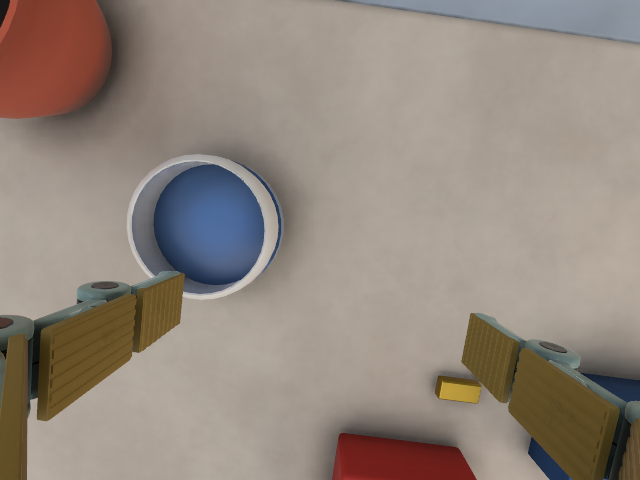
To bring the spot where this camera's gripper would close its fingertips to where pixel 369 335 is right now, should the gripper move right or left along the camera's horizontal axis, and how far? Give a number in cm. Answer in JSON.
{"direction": "right", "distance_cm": 6.0}

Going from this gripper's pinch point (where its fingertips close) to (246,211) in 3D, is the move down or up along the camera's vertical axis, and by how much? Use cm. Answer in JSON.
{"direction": "up", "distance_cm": 7.7}

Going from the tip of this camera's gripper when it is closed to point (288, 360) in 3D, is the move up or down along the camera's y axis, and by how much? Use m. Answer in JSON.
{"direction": "down", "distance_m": 0.105}

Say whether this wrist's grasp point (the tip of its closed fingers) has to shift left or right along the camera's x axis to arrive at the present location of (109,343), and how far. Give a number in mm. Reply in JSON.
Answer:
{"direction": "left", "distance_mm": 90}

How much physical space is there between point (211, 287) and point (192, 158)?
0.424 ft

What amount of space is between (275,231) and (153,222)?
0.133 m

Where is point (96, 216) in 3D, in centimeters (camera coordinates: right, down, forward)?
(-27.0, -2.8, 37.6)

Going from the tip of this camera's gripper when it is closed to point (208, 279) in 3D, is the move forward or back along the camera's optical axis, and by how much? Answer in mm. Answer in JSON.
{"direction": "forward", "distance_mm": 133}

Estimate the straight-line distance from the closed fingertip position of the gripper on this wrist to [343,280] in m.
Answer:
0.192

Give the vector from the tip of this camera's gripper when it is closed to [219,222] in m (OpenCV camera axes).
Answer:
(-0.106, -0.066, 0.127)

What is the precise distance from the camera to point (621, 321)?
390mm

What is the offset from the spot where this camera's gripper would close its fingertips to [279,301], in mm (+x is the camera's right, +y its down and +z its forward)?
(-53, 28, 194)

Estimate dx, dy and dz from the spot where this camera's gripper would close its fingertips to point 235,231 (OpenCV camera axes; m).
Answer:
(-0.090, -0.057, 0.128)

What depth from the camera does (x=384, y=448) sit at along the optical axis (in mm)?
386

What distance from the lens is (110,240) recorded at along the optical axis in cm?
38.0

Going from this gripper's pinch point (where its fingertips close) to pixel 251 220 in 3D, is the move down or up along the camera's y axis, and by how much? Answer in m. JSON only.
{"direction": "up", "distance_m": 0.068}

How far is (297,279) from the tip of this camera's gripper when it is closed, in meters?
0.193

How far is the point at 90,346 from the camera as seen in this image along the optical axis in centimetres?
11.8

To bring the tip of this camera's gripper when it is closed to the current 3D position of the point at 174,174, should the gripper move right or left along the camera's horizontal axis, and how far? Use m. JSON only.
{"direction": "left", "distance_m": 0.147}

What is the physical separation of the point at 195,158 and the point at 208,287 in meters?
0.129
